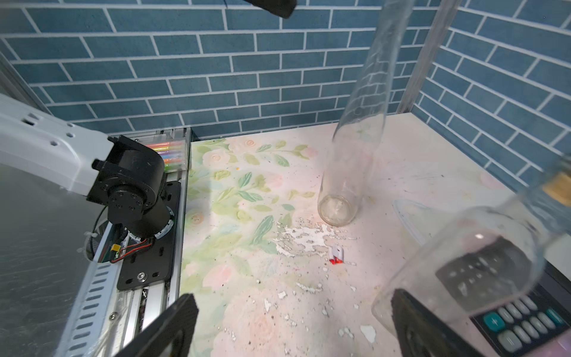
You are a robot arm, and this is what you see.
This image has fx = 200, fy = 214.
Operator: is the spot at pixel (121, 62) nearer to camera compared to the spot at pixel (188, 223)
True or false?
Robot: False
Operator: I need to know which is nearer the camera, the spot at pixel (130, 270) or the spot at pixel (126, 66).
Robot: The spot at pixel (130, 270)
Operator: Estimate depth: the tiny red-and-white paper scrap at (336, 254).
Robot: Roughly 33.4 centimetres
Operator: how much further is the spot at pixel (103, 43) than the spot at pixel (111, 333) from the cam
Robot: Roughly 15.2 centimetres
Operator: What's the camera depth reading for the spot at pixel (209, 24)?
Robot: Roughly 43.0 centimetres
